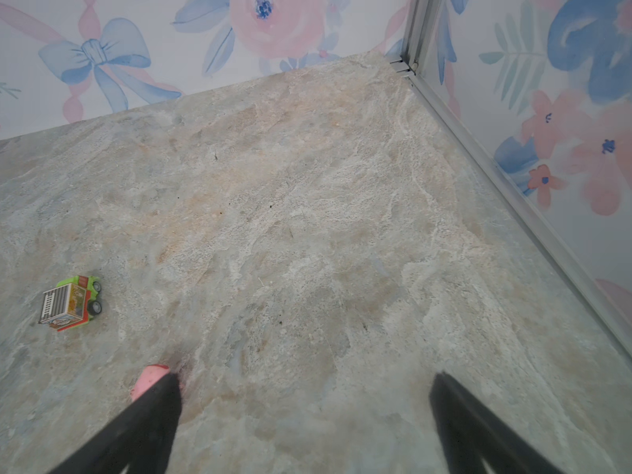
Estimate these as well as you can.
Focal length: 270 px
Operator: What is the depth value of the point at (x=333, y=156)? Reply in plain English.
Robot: Looks like 35 centimeters.
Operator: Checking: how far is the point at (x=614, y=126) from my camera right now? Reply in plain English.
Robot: Approximately 26 centimeters.
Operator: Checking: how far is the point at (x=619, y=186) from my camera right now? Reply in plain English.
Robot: Around 27 centimeters.
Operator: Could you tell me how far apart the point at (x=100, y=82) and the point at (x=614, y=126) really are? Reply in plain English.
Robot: About 65 centimeters.
